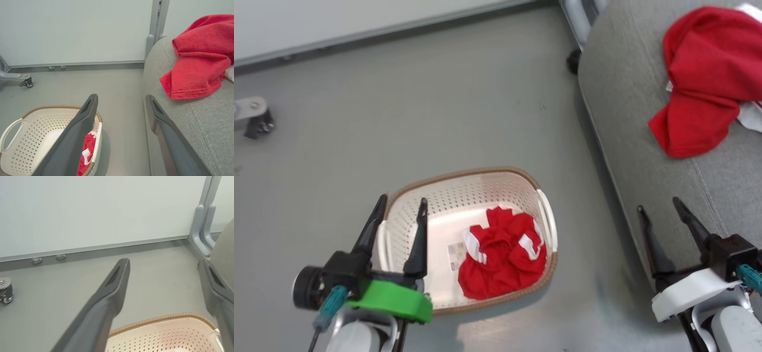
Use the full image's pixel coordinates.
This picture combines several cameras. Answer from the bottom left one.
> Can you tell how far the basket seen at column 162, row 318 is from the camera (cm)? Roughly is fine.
40 cm.
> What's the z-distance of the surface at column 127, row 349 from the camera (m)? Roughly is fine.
0.43 m.
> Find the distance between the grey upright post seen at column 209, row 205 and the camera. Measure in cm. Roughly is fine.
69 cm.
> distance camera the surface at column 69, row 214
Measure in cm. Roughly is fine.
63 cm.
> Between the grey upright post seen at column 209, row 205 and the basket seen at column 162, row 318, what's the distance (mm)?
572 mm.
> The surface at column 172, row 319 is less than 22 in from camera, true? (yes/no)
Yes.
